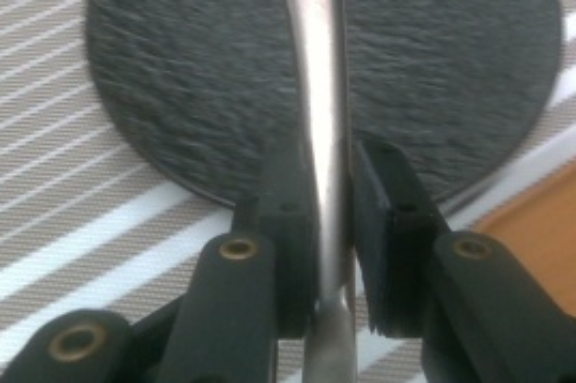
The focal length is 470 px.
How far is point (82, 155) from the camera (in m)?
0.200
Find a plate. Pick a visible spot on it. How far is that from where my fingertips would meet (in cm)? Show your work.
Where the fingertips would meet: at (324, 178), depth ≈ 11.4 cm
Plate: at (185, 52), depth ≈ 20.3 cm
Forward = object depth - fingertip depth = 20.3 - 11.4 = 8.9 cm
Right of the fingertips ≈ -5.3 cm
Down from the fingertips ≈ -4.9 cm
Total distance = sqrt(forward^2 + right^2 + down^2) = sqrt(8.9^2 + (-5.3)^2 + (-4.9)^2) = 11.5 cm
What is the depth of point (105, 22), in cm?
20.2
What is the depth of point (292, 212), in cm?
7.8
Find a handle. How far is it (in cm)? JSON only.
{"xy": [317, 84], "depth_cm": 9.7}
